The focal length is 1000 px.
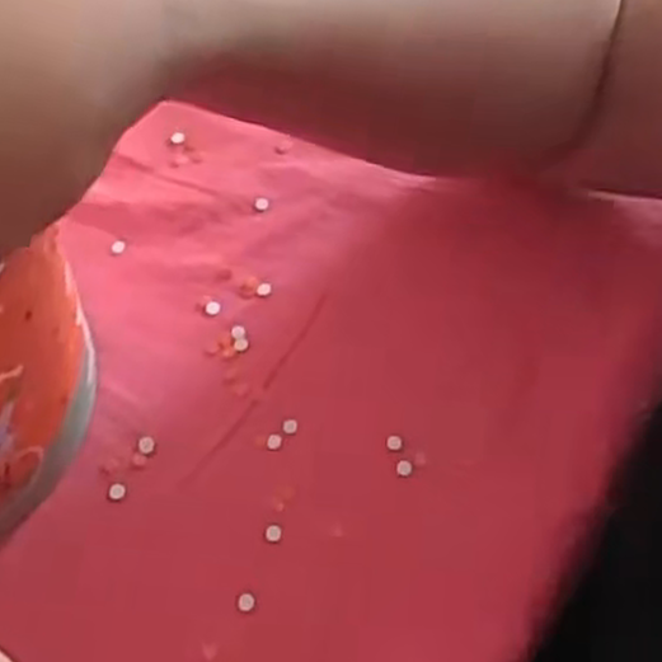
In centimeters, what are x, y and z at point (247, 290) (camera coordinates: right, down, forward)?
(-3.2, -1.6, 39.0)

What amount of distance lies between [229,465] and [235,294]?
0.068m

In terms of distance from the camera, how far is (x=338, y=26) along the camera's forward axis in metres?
0.266

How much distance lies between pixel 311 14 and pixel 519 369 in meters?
0.159

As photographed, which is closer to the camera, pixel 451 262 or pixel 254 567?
pixel 254 567

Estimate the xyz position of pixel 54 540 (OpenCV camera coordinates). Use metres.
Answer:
(-0.092, 0.069, 0.348)

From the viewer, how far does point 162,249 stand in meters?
0.399

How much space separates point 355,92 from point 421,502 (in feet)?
0.475

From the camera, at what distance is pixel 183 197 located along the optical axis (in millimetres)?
405

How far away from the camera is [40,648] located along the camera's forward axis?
33.4 centimetres

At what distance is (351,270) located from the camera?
39.2cm

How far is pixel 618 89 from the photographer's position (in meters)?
0.329

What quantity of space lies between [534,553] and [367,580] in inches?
2.18

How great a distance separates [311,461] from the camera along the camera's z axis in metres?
0.358

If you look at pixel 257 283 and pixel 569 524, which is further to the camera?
pixel 257 283

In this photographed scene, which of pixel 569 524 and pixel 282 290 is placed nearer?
pixel 569 524

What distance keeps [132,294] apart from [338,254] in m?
0.081

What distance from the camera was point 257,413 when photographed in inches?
14.42

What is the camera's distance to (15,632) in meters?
0.336

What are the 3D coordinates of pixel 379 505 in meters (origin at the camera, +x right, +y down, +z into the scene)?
(0.017, 0.059, 0.351)
